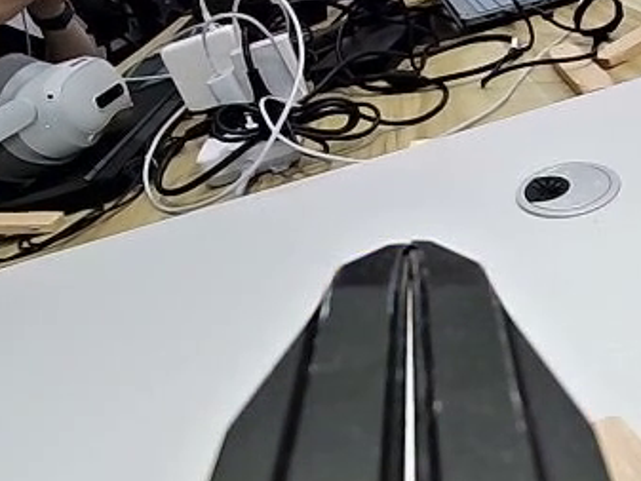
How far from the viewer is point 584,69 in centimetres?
45.2

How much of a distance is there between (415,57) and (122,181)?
1.141 feet

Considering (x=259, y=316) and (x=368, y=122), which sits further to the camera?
(x=368, y=122)

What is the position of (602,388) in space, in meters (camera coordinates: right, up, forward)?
(0.105, -0.056, 0.206)

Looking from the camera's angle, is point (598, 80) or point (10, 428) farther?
point (598, 80)

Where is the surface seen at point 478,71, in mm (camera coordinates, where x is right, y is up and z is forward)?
(157, 170, 555)

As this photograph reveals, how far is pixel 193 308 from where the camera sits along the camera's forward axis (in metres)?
0.359

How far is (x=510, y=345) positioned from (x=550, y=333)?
18.7 cm

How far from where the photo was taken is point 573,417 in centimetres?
6.0

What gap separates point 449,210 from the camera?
1.135 ft

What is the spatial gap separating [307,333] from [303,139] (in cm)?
46.8

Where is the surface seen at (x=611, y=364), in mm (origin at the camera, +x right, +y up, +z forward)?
(113, -48, 212)

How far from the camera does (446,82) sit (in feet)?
1.863

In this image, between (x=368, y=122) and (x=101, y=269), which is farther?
(x=368, y=122)

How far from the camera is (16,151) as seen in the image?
24.00 inches

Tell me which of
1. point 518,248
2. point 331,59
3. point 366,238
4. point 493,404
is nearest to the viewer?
point 493,404

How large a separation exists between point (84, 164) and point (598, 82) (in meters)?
0.507

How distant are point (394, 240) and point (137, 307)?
16.7cm

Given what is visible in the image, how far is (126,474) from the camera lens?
26.8 cm

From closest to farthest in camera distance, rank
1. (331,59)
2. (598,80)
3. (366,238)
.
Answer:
(366,238)
(598,80)
(331,59)

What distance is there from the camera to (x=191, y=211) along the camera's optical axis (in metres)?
0.480

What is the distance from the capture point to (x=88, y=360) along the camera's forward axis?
0.354 metres

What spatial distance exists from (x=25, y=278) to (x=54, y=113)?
0.631 feet
